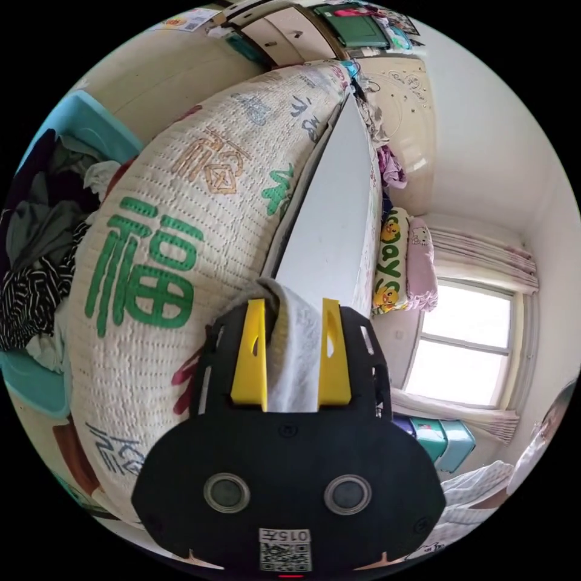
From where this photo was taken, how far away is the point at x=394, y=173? 115.1 cm
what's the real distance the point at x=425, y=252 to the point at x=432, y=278 23.8 cm
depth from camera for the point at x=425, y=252 113.7 cm
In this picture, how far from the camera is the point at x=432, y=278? 106.9 cm
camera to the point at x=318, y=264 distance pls 30.1 cm
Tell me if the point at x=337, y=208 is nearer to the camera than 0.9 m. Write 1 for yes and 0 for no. 1
